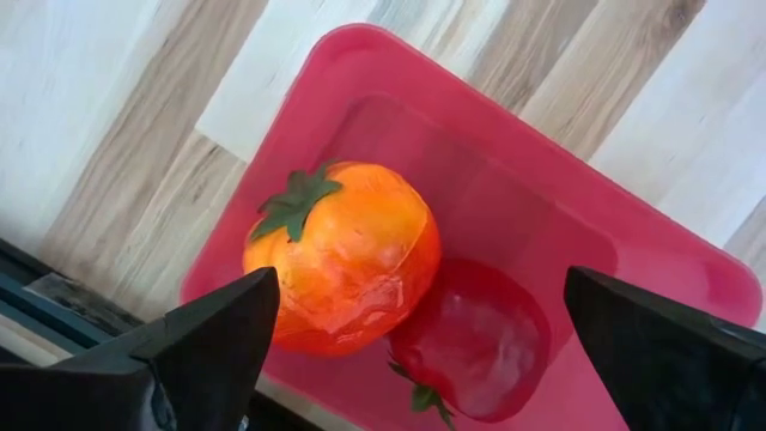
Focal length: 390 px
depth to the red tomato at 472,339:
15.2 cm
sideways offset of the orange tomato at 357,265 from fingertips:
left: 2.0 cm
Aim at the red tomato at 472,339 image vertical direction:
down
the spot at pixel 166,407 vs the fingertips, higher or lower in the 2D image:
lower
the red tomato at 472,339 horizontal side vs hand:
right
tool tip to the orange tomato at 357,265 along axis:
1.6 cm
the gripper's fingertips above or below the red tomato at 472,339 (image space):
above
